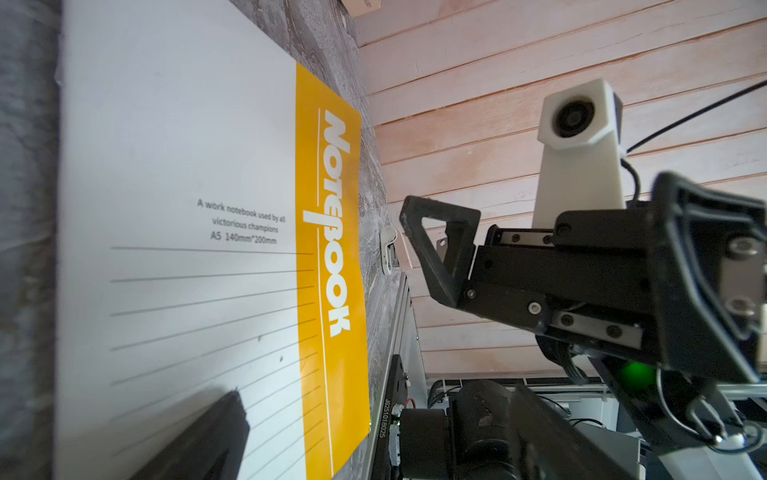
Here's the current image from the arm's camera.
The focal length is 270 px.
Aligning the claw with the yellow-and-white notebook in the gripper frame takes 61 mm left and 27 mm up.
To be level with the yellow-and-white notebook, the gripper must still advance 19 mm.
